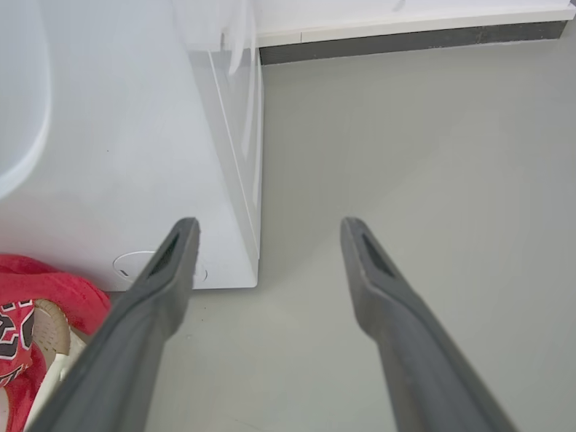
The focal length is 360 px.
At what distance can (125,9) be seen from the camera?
0.604 ft

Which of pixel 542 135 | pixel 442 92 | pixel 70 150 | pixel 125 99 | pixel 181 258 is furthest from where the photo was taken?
pixel 442 92

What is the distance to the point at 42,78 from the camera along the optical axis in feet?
0.752

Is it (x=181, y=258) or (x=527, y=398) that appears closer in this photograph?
(x=181, y=258)

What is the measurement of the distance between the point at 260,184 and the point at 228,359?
0.284m

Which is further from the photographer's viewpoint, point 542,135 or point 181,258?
point 542,135

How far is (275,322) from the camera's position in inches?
19.33

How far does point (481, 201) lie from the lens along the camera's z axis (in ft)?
1.898

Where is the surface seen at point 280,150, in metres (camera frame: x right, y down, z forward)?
(-0.016, -0.127, 0.681)

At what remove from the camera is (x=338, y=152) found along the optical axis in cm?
66.6

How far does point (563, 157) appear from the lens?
2.017 ft

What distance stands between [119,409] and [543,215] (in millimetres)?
644

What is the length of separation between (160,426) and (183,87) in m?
0.400

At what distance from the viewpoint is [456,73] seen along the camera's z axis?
767 mm

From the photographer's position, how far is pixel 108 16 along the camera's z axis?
187mm

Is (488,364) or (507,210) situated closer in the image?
(488,364)

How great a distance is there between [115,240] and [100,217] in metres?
0.044

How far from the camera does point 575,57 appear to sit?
2.510 feet

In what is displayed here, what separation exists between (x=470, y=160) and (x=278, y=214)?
34.1 cm

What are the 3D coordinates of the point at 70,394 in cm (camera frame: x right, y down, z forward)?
(-3.7, 3.1, 5.9)

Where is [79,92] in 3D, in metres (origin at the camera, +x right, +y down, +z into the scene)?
(-0.138, -0.082, 0.224)

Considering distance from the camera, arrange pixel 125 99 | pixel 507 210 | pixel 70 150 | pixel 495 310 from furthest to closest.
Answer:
pixel 507 210, pixel 495 310, pixel 70 150, pixel 125 99

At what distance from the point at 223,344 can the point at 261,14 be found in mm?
684
